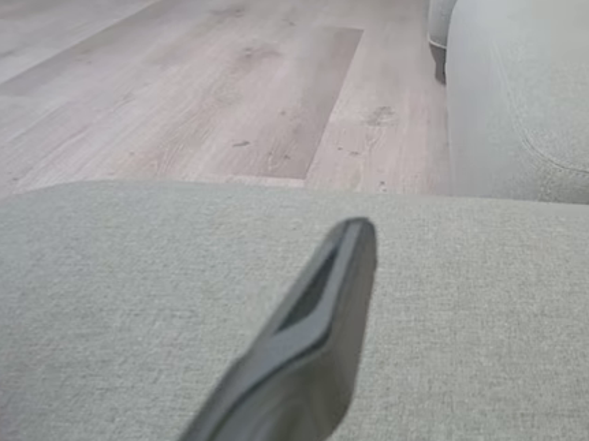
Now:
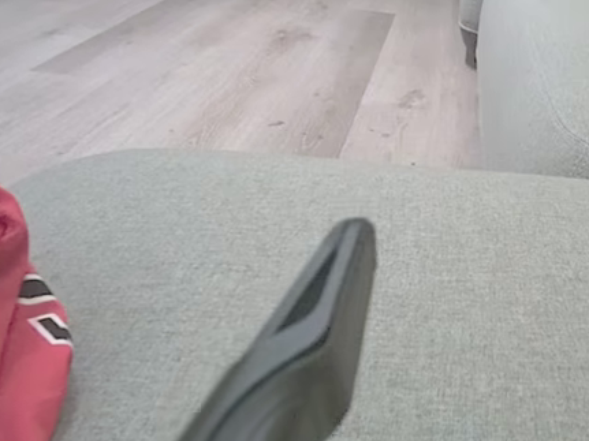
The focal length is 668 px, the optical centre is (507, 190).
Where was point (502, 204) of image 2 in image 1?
[465, 233]
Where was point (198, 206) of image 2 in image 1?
[143, 245]
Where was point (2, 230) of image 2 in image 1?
out of view
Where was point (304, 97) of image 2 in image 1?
[270, 116]
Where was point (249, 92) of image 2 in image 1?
[213, 111]
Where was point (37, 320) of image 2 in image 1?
out of view
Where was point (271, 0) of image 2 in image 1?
[236, 17]
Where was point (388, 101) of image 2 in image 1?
[357, 119]
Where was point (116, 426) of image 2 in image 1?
out of view
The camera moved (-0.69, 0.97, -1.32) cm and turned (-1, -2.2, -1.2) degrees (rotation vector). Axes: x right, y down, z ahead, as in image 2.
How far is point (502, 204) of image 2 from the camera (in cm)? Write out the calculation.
Same point in image 1: (465, 233)
Lens distortion: small
Corrected for the turn = (465, 233) rotated by (1, 2.2, 1.2) degrees = (490, 221)
Shift in y = 221 - 204 = 17 px
Pixels from centre = 221 - 190 = 31 px
Depth = (focal length × move down - pixels from centre × move ahead) / shift = (668 × 0.97 - 31 × (-1.32)) / 17 = (647.96 - (-40.92)) / 17 = 688.88 / 17 = 40.5 cm
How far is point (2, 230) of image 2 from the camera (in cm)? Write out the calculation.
Same point in image 1: out of view, so can't triangulate
Depth by eye ≈ 22.5 cm
